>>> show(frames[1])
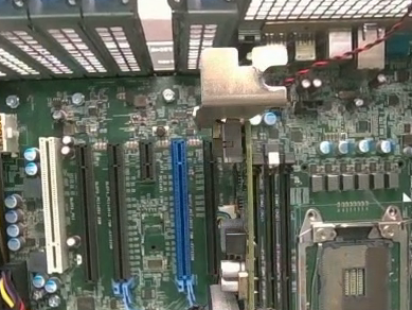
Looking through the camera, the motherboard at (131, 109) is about 27.4 cm away.
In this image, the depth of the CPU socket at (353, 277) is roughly 27.7 cm.
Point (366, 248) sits 27.8 cm from the camera.
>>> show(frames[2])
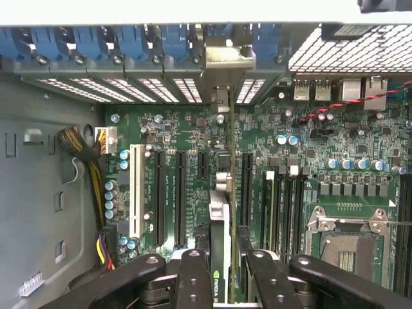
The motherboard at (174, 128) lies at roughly 23.8 cm from the camera.
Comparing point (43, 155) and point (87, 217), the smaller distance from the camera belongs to point (43, 155).
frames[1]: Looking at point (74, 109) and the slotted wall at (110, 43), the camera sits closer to the slotted wall at (110, 43).
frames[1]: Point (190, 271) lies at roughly 26.8 cm from the camera.
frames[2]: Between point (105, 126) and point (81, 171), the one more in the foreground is point (81, 171).
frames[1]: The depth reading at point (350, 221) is 27.9 cm.
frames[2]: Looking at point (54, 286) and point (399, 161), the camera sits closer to point (54, 286).
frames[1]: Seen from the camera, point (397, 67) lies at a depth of 28.5 cm.
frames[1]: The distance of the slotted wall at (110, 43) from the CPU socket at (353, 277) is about 21.2 cm.
